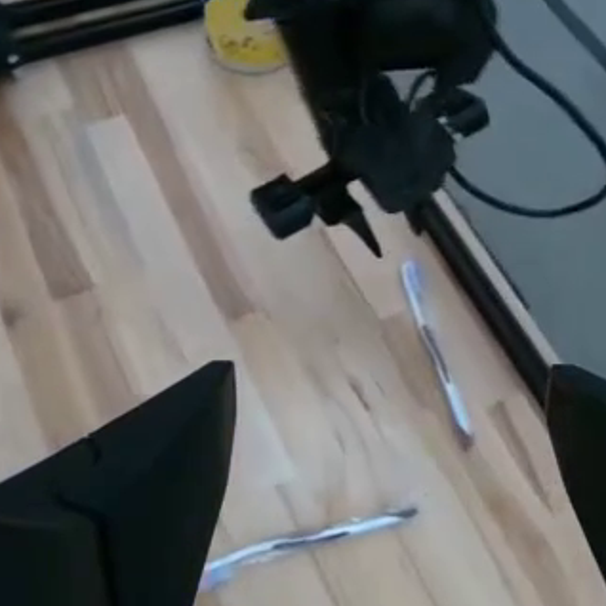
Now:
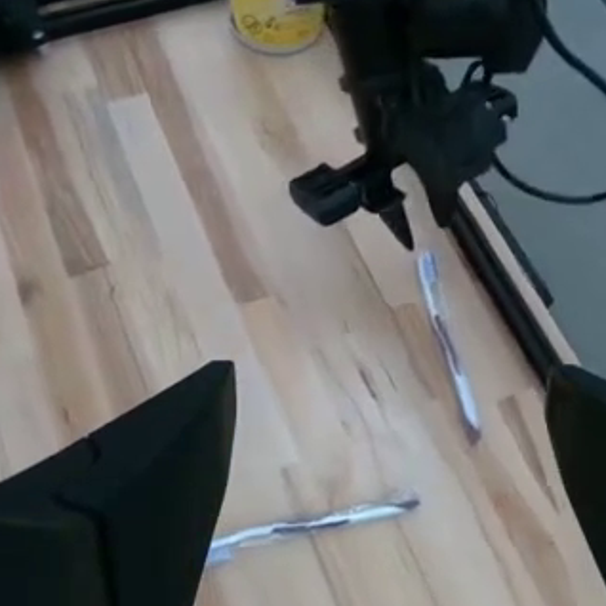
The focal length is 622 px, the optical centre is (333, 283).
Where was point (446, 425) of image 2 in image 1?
[439, 434]
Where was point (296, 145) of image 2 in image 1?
[278, 164]
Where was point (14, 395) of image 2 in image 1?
[1, 423]
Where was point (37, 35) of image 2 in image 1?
[11, 58]
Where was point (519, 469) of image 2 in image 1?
[511, 473]
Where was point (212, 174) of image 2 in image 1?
[195, 193]
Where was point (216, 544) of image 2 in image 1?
[215, 562]
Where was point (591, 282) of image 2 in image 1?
[561, 290]
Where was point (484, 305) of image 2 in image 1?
[469, 314]
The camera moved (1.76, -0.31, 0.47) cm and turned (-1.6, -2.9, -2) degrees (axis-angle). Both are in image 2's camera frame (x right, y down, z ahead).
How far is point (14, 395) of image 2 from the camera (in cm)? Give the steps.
In image 1: (1, 423)
Lens distortion: small
With the camera's turn undone = (1, 423) rotated by (1.6, 2.9, 2) degrees = (38, 391)
Shift in x = 38 - 14 = 24 px
Pixels from centre = 38 - 333 = -295 px
Depth = (focal length * move right - pixels from centre * move ahead) / shift = (622 * 1.76 - (-295) * 0.47) / 24 = (1094.72 - (-138.65)) / 24 = 1233.37 / 24 = 51.4 cm
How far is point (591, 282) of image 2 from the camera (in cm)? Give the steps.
In image 1: (561, 290)
Lens distortion: small
With the camera's turn undone = (561, 290) rotated by (1.6, 2.9, 2) degrees = (597, 281)
Shift in x = 597 - 591 = 6 px, too small to triangulate
Depth by eye ~ 160.6 cm
